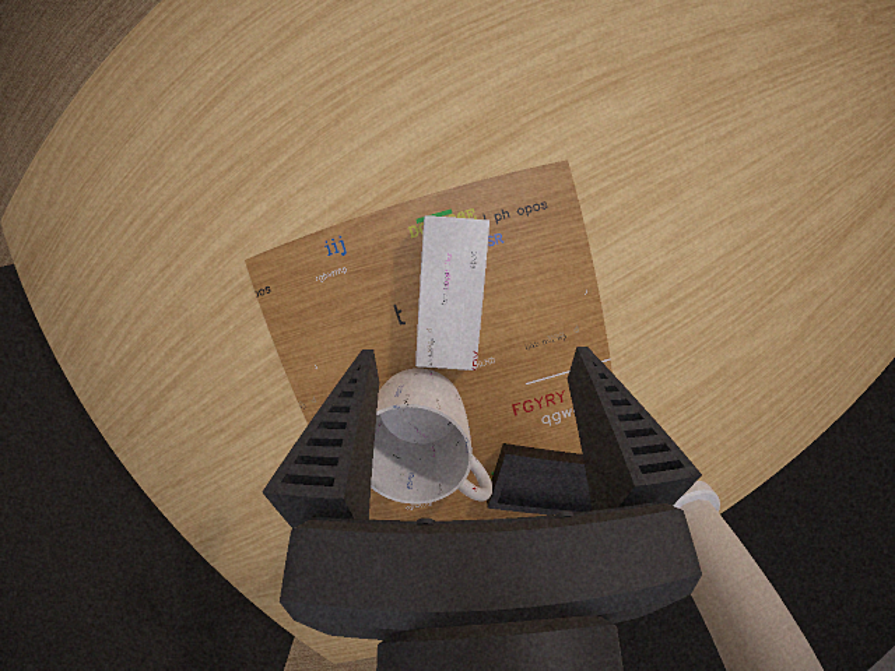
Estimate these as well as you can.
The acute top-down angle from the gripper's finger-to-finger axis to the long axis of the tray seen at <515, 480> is 12 deg.
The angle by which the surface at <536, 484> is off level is 0 deg.
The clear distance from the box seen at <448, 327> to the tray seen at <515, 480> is 8.2cm.
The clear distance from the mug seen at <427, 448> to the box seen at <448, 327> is 0.7cm.
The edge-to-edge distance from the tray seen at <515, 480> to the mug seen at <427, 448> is 1.6cm.
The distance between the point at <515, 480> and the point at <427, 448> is 8.7cm.
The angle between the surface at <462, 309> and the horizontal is 0 deg.
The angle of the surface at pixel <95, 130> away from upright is 90 deg.
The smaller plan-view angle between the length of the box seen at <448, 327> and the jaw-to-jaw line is 85 deg.
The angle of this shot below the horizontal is 74 deg.
